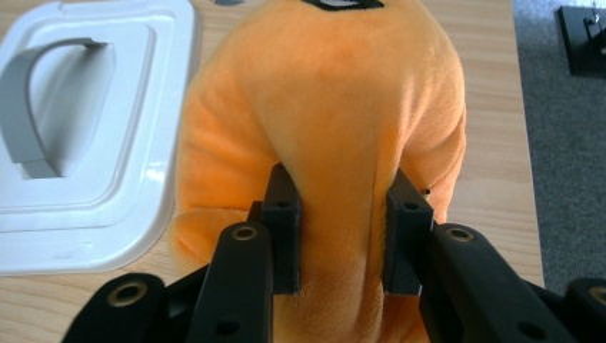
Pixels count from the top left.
Is the gap between the camera and the surface at <566, 20> smaller than 200 cm? (yes/no)

yes

I'd like the distance from the camera to the surface at <316, 202>. Tell me briefly.

8.8 cm or so.

How far does the camera sit from the surface at <97, 217>? Answer in a sentence.

It's roughly 19.5 cm from the lens.

What's the range from the camera to the surface at <20, 287>? Tell me briefly.

Maybe 18.6 cm.

From this vantage point, how far off is the surface at <302, 192>? Tell me briefly.

8.9 cm or so.

Give me the depth of the surface at <436, 36>. Tell me briefly.

Depth: 9.4 cm.

Give me the range from the camera to the surface at <20, 256>. Tell me briefly.

Around 19.1 cm.

